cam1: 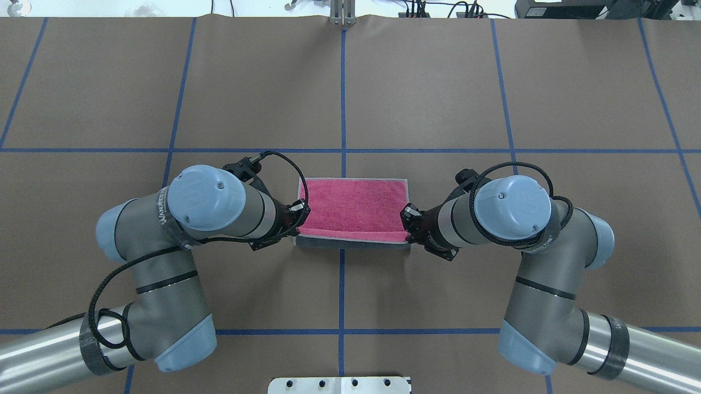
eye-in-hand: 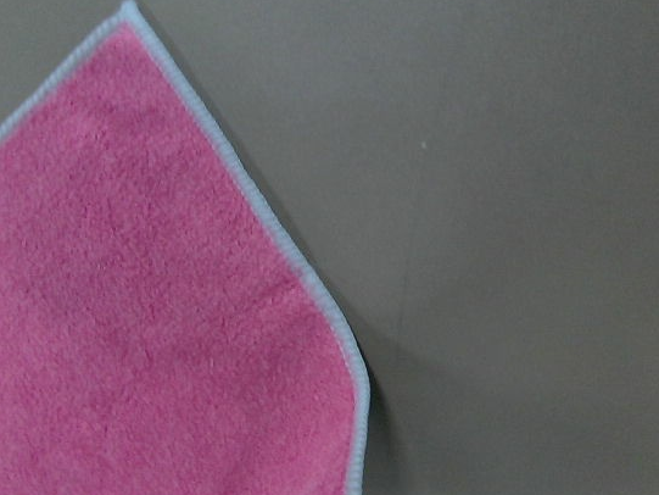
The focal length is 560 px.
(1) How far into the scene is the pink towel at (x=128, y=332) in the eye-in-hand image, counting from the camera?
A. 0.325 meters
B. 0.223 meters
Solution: B
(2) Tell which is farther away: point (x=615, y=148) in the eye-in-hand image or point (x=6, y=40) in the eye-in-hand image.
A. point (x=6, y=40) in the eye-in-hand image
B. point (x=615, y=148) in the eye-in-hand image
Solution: A
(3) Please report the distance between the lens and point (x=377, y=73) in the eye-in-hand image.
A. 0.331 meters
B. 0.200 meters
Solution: B
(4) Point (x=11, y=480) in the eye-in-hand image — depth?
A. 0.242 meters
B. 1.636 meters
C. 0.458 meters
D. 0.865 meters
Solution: A
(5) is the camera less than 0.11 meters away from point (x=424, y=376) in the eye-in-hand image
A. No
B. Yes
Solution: A
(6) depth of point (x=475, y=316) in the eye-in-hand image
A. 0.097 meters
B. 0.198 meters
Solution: B
